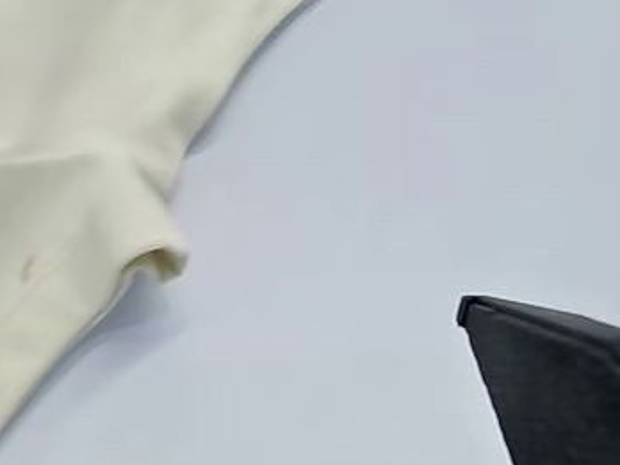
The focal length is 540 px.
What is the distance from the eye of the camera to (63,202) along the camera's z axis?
0.15m

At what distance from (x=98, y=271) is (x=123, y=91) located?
0.07m

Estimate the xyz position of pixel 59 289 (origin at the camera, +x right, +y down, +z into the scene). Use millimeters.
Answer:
(-71, 16, 143)

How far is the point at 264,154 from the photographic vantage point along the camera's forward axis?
8.27 inches

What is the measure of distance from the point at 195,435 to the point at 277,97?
5.29 inches

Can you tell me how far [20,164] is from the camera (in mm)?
147

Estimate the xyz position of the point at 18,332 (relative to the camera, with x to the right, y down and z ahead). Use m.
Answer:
(-0.080, 0.027, 0.136)

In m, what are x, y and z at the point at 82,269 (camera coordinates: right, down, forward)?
(-0.065, 0.011, 0.147)

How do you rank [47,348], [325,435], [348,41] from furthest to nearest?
[348,41]
[325,435]
[47,348]

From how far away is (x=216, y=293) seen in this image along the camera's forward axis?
17.8 centimetres

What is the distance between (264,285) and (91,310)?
2.59 inches

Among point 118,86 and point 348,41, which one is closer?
point 118,86

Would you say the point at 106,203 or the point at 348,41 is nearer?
the point at 106,203

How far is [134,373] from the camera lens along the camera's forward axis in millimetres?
153

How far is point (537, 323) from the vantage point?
0.09 m

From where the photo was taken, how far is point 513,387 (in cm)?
8.9

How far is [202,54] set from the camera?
0.20m

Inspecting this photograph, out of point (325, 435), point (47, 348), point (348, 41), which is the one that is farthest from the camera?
point (348, 41)

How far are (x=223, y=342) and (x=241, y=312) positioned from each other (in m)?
0.01

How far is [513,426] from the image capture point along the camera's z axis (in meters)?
0.09

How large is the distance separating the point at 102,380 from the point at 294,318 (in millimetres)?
74

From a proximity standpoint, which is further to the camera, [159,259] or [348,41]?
[348,41]
